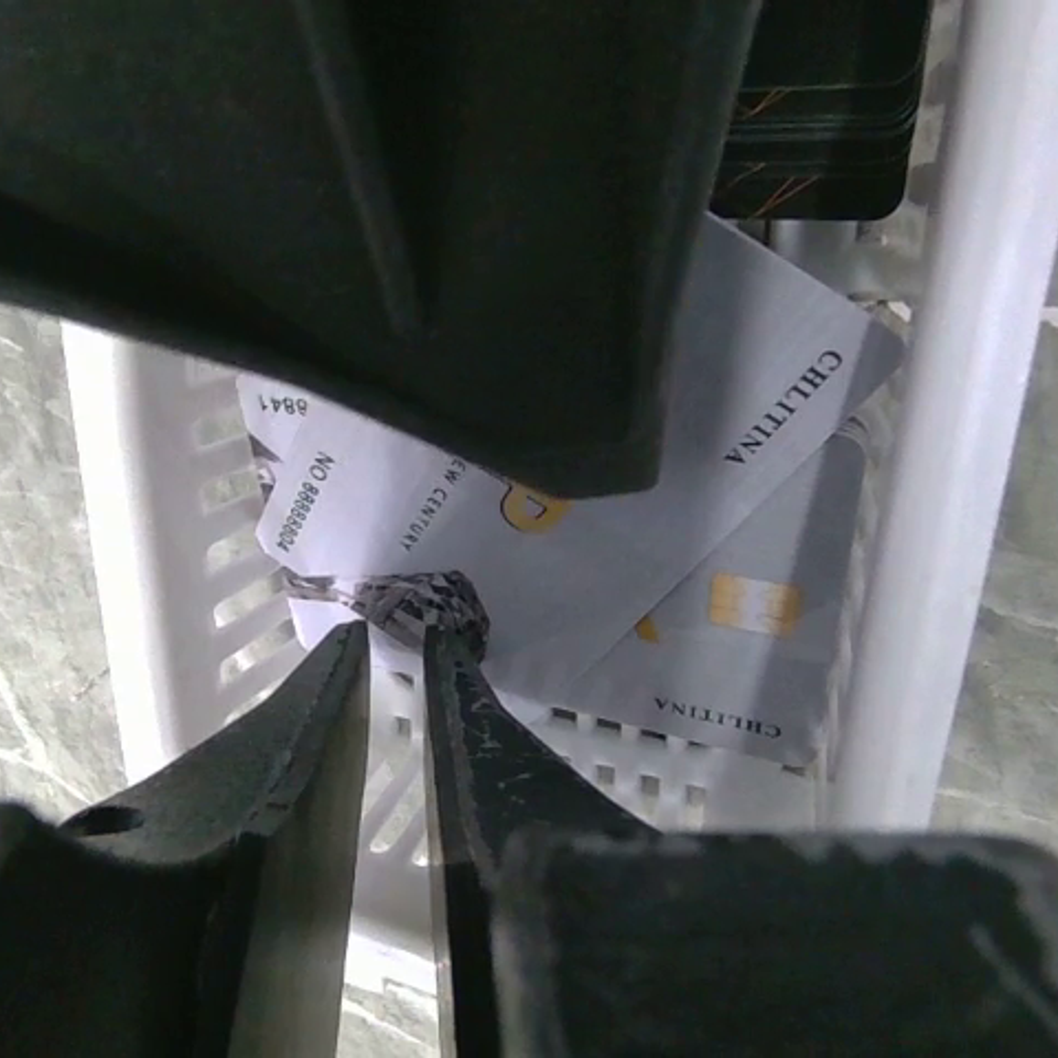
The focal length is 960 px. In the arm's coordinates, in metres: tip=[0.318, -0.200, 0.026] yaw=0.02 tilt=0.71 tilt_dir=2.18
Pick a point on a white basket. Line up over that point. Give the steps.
White basket: at (195, 616)
Going straight down, the gripper lands at: (415, 631)
Offset right in the picture ≈ -0.029 m
Offset up in the picture ≈ 0.005 m
Picture right, in the arm's axes = (cos(yaw), sin(yaw)) = (cos(0.02), sin(0.02)) = (1.000, 0.020)
Picture up, in the arm's axes = (-sin(yaw), cos(yaw)) = (-0.020, 1.000)
Move = offset right × picture right + offset up × picture up = -0.029 × (1.000, 0.020) + 0.005 × (-0.020, 1.000) = (-0.029, 0.004) m
Target = tip + move = (0.318, -0.200) + (-0.029, 0.004) = (0.289, -0.196) m
Length of the move = √((-0.029)² + 0.004²) = 0.029 m
Lined up to begin with (within 0.02 m)? 0.029 ≥ 0.02, so no
